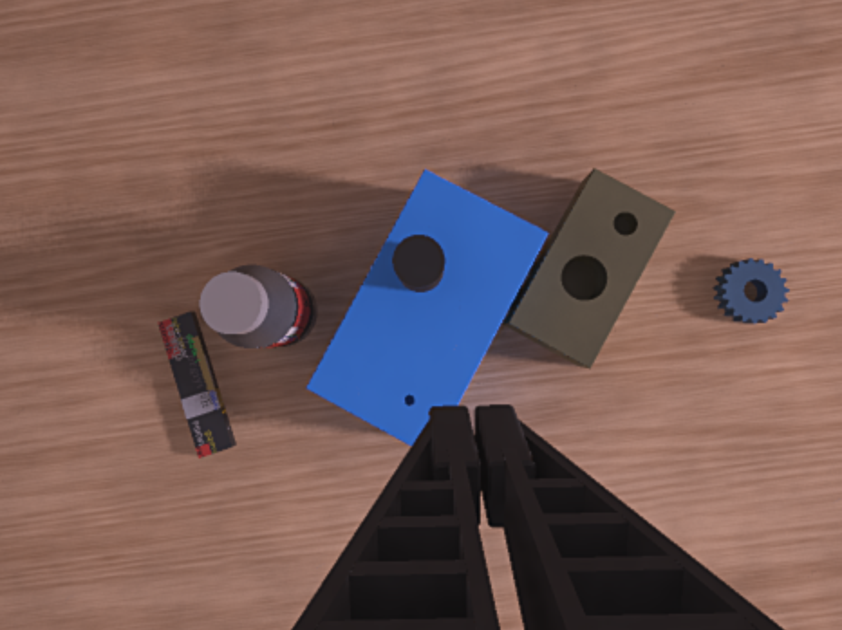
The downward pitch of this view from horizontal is 88°.
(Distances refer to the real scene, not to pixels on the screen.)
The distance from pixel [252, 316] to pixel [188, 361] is 13 cm.
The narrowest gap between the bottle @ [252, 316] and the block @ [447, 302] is 2 cm.
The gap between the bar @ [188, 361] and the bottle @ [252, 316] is 3 cm.
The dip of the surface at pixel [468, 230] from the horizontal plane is 0°.
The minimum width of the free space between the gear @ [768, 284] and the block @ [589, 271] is 5 cm.
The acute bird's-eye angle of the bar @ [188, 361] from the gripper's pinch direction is 72°.
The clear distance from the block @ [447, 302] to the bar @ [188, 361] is 7 cm.
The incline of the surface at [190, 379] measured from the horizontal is 0°.
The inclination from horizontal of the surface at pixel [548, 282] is 0°.
